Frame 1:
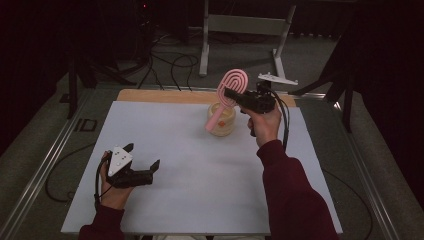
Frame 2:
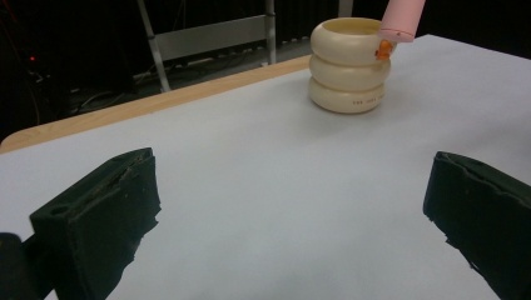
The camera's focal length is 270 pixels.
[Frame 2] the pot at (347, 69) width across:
3.8 inches.
